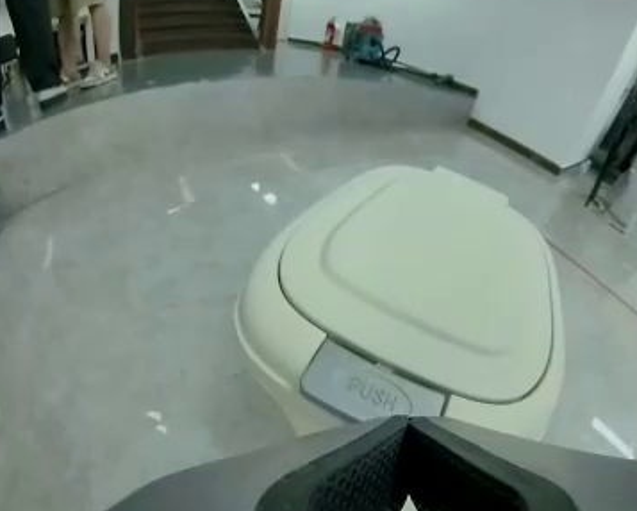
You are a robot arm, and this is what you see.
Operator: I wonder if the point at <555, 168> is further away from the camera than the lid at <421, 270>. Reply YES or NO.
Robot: YES.
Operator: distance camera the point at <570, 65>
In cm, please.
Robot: 131.9
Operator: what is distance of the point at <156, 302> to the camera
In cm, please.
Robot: 60.9
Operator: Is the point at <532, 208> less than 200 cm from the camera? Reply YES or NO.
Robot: YES.
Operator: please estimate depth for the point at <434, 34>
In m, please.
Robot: 2.247
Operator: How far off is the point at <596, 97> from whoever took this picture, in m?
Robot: 1.231
